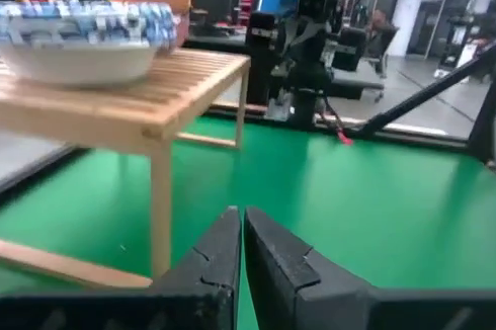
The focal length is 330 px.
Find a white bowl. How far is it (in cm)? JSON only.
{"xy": [82, 67], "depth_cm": 25.1}
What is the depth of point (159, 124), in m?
0.219
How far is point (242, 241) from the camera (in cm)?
9.3
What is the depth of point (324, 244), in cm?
38.4
